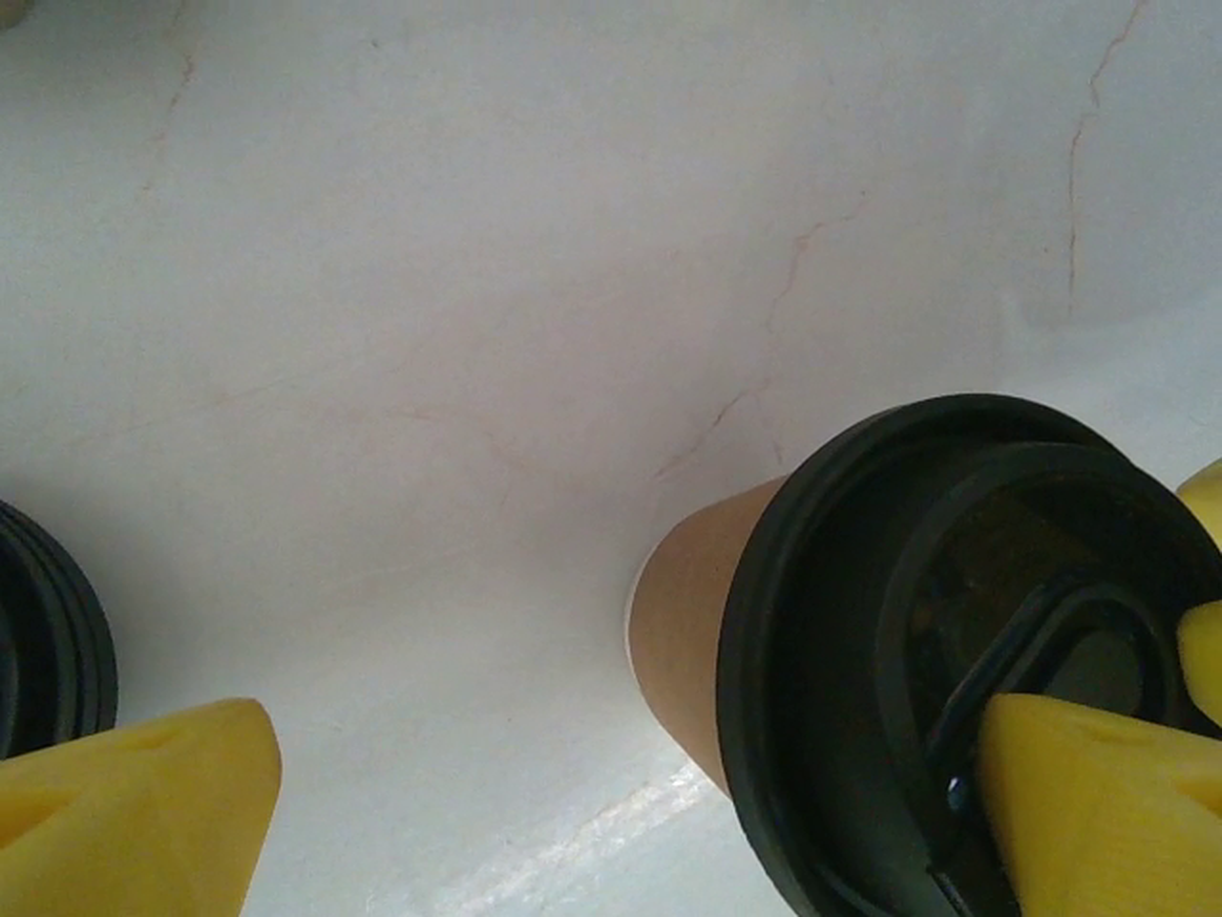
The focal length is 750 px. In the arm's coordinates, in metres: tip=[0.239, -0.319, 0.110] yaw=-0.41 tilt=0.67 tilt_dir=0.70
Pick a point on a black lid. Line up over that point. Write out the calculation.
Black lid: pixel (965, 553)
Spot straight below the gripper: (497, 656)
Error right in the picture ≈ 0.046 m
Error up in the picture ≈ 0.022 m
Picture right, in the arm's axes = (cos(yaw), sin(yaw)) = (cos(-0.41), sin(-0.41)) = (0.917, -0.399)
Picture up, in the arm's axes = (-sin(yaw), cos(yaw)) = (0.399, 0.917)
Move = error right × picture right + error up × picture up = 0.046 × (0.917, -0.399) + 0.022 × (0.399, 0.917) = (0.051, 0.002) m
Goal = tip + move = (0.239, -0.319) + (0.051, 0.002) = (0.290, -0.317) m
Distance to move = √(0.051² + 0.002²) = 0.051 m
Lined up already (within 0.02 m)? 0.051 ≥ 0.02, so no
